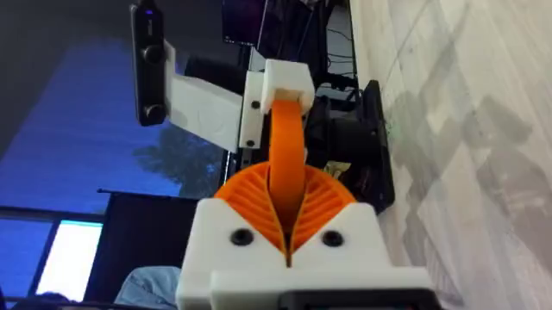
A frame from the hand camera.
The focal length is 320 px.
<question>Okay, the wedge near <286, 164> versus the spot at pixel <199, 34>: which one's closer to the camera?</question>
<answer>The wedge near <286, 164>.</answer>
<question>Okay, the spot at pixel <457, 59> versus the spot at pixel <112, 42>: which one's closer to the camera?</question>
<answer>The spot at pixel <457, 59>.</answer>
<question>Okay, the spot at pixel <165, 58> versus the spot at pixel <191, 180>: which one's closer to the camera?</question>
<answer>The spot at pixel <165, 58>.</answer>
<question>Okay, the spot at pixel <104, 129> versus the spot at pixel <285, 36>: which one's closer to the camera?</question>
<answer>The spot at pixel <285, 36>.</answer>
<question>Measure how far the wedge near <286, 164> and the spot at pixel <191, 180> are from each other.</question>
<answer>2.46 m.</answer>
